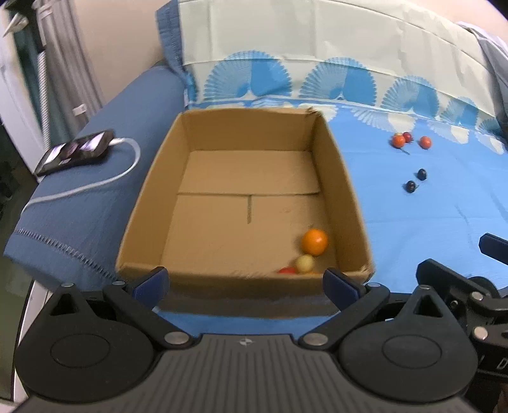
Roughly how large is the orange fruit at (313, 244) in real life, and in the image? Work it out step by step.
Real span ≈ 3.6 cm
Edge pixels: (311, 254), (318, 229)
Span in the image = sqrt((318 - 311)^2 + (254 - 229)^2) = 26 px
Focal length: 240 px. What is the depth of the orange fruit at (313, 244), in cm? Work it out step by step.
Distance = focal length * real span / span in the image = 240 * 3.6 / 26 = 33.2 cm
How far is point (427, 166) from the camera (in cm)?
48.8
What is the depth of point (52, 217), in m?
0.236
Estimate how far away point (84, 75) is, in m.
0.676
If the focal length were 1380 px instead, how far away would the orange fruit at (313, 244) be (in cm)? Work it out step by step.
Distance = focal length * real span / span in the image = 1380 * 3.6 / 26 = 191.1 cm
